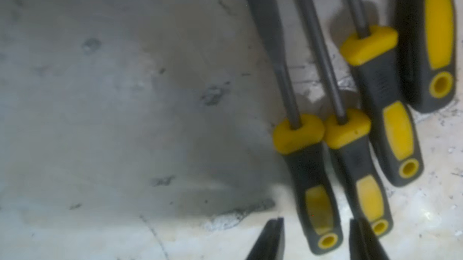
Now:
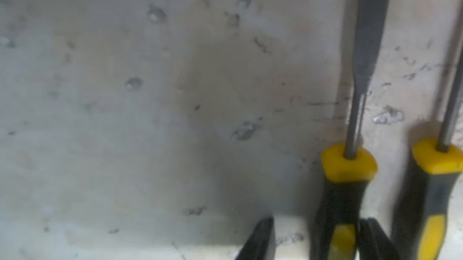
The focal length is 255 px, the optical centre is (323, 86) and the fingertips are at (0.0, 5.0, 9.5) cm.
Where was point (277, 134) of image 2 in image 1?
[245, 98]
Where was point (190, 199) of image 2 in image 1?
[158, 168]
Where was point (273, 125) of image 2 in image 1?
[240, 89]
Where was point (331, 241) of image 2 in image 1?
[306, 203]
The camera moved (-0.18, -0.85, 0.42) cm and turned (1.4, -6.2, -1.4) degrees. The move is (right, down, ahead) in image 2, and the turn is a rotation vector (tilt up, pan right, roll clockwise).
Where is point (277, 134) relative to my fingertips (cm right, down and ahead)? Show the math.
Same point in image 1: (245, 98)
Lens distortion: small, but non-square pixels can throw off triangulation
Depth by eye ~ 7.8 cm
Right of the camera = (x - centre x) * depth / focal length = (277 - 323) * 7.8 / 255 = -1.4 cm
Down from the camera = (y - centre y) * depth / focal length = (134 - 86) * 7.8 / 255 = 1.5 cm
Offset = (right, down, depth) - fingertips = (-1.4, 1.5, 7.8) - (0.0, 5.0, 9.5) = (-1.4, -3.5, -1.7) cm
Is that point where the fingertips would close? no
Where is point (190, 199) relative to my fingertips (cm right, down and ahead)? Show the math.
Same point in image 1: (158, 168)
Lens distortion: small
Corrected for the turn = (158, 168) rotated by (-1.4, 6.2, 1.4) degrees = (192, 166)
Disparity in y = 166 - 199 = -33 px
Pixels from centre = 166 - 86 = 80 px
Depth = (focal length * move down - pixels from centre * move ahead) / disparity = (255 * (-0.85) - 80 * 0.42) / (-33) = (-216.75 - 33.6) / (-33) = -250.35 / (-33) = 7.6 cm
Right of the camera ~ -3.9 cm
Down from the camera ~ 3.1 cm
Offset = (right, down, depth) - fingertips = (-3.9, 3.1, 7.6) - (0.0, 5.0, 9.5) = (-3.9, -1.9, -1.9) cm
Is that point where the fingertips would close? no
